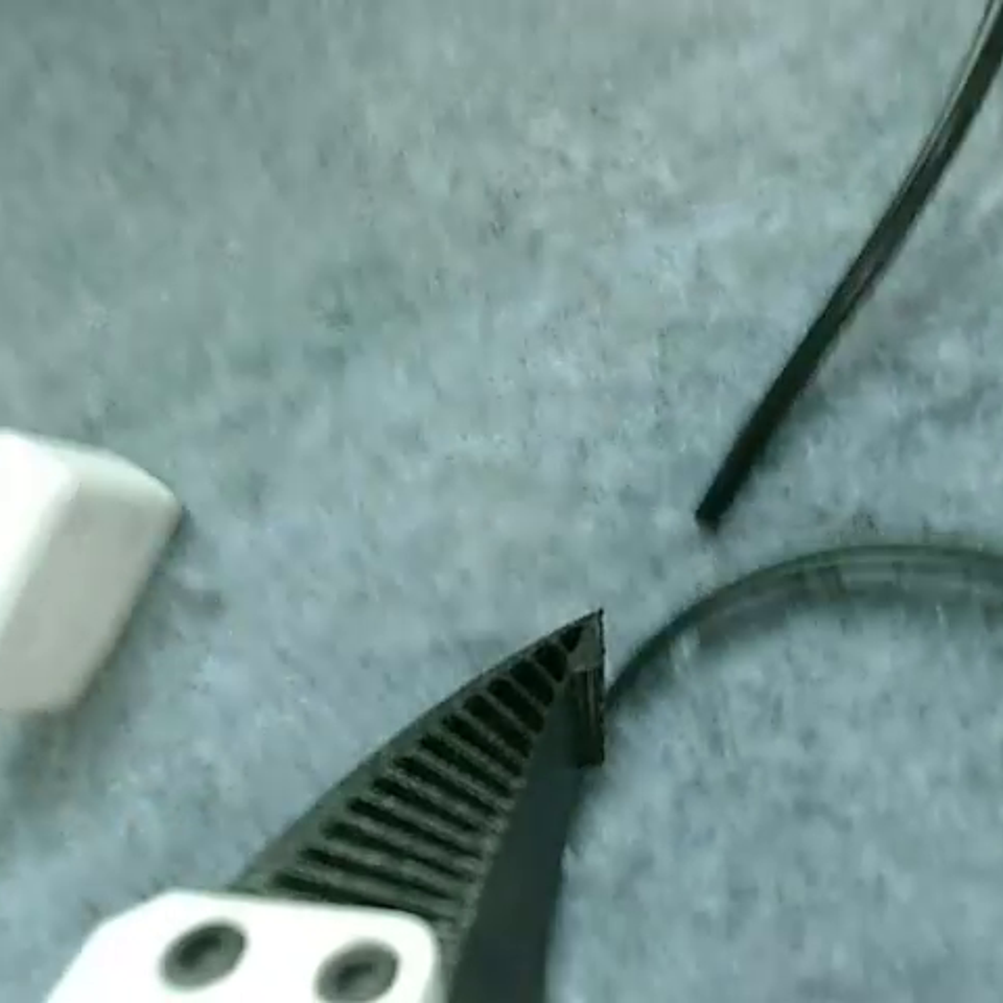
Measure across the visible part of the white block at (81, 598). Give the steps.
Physical size ≈ 4.4 cm
Endpoints: (81, 446), (81, 690)
Apparent size = 690 − 446 = 244 px
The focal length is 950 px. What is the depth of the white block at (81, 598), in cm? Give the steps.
Depth = focal length × physical size ÷ apparent size = 950 × 4.4 ÷ 244 = 17.1 cm
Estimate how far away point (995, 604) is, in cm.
13.8
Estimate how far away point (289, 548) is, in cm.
16.4
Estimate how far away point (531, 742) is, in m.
0.10
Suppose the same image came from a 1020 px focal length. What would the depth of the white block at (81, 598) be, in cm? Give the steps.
Depth = focal length × physical size ÷ apparent size = 1020 × 4.4 ÷ 244 = 18.4 cm
